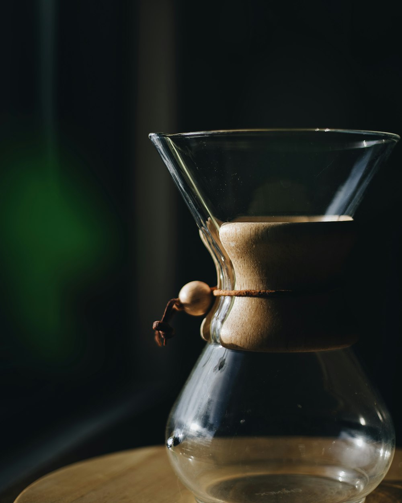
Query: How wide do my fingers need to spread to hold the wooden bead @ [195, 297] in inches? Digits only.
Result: 0.8
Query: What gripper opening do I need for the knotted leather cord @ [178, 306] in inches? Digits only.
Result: 0.2
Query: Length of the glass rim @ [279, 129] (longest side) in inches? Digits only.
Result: 5.0
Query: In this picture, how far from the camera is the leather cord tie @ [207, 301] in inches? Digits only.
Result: 21.9
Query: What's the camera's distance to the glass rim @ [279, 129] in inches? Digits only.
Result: 19.9
